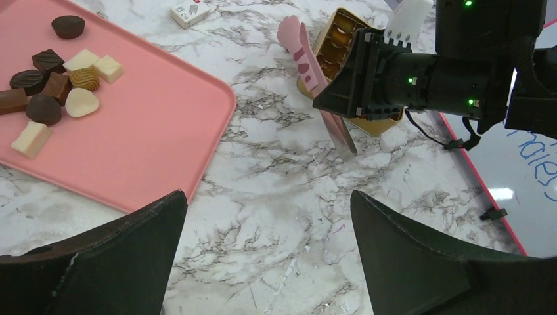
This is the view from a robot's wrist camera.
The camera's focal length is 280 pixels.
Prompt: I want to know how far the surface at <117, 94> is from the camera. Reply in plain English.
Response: That's 14.3 in.

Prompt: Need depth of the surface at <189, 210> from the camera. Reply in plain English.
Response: Its depth is about 13.9 in.

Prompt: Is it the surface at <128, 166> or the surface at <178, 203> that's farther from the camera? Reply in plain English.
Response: I think the surface at <128, 166>.

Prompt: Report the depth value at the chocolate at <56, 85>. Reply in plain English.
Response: Estimated at 12.8 in.

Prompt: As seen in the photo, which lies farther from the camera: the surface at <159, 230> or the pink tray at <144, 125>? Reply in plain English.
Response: My answer is the pink tray at <144, 125>.

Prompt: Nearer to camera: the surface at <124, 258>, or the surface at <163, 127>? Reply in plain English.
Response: The nearer one is the surface at <124, 258>.

